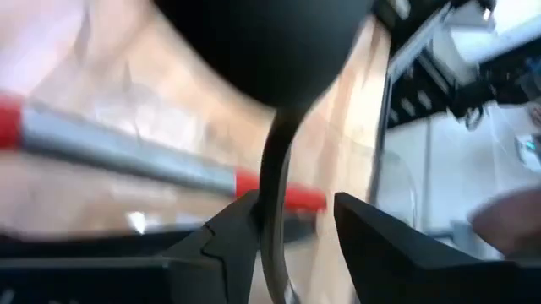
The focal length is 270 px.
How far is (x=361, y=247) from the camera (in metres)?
0.082

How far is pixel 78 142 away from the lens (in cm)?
10.2

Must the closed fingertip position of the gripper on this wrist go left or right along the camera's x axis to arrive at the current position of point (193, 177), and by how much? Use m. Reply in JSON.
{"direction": "left", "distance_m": 0.053}

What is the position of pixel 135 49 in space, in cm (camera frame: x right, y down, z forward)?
(-11.8, -9.1, 23.4)

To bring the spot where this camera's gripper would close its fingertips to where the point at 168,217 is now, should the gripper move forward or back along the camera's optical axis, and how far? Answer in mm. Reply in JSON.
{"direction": "forward", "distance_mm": 105}

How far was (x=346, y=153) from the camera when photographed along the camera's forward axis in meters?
0.365

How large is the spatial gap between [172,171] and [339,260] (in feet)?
0.782

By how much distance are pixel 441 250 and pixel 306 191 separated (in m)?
0.177

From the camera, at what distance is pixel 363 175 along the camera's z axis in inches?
14.77

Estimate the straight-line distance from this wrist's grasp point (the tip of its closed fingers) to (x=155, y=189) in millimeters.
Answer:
146

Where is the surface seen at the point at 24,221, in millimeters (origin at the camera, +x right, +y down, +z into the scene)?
(-151, 41, 165)

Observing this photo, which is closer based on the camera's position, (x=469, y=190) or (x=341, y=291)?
(x=341, y=291)

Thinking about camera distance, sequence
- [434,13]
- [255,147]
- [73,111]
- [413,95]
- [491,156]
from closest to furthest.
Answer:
[73,111] < [255,147] < [434,13] < [413,95] < [491,156]

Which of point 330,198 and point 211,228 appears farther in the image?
point 330,198

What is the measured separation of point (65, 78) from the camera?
0.197 meters

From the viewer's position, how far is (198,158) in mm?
241

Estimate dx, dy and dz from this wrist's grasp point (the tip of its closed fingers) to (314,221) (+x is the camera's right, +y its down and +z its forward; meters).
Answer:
(0.035, 0.052, 0.181)

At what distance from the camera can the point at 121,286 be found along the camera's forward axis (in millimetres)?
36

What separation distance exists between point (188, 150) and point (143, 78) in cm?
7.1

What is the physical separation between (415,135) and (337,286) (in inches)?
96.70

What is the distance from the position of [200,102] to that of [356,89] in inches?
10.38

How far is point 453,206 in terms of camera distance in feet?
8.174

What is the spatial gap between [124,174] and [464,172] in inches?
135.00

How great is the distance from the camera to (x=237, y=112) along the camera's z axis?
0.914 ft

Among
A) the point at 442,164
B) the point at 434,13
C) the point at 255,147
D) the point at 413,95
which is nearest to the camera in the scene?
the point at 255,147

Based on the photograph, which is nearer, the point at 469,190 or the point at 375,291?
the point at 375,291

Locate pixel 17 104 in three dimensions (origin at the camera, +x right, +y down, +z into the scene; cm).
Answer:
(-8.4, -1.7, 8.9)
